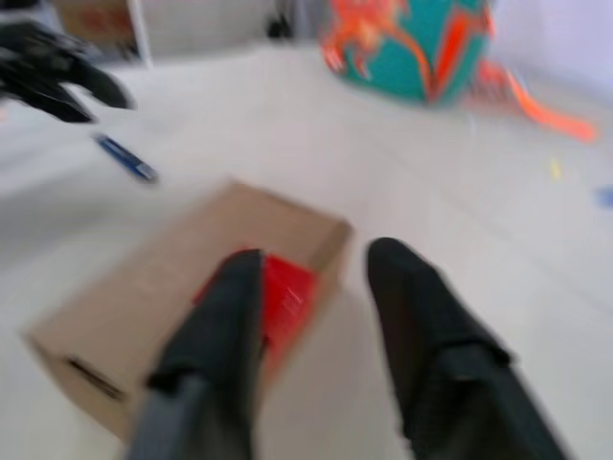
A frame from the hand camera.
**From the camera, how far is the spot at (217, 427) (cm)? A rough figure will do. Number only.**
6

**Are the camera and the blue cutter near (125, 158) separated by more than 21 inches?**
no

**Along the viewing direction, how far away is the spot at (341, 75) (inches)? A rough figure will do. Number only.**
23

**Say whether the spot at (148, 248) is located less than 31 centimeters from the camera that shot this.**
yes

